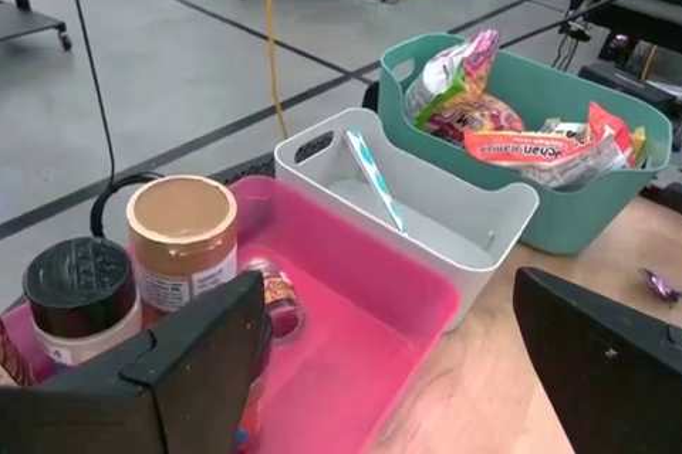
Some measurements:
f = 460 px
With respect to the fingers, the snack packets @ (532, 142) is located on the right.
The pink tray @ (354, 297) lies roughly 10.1 inches from the fingertips.
The approach-axis offset between the TCP and the snack packets @ (532, 142) is 11.2 inches.
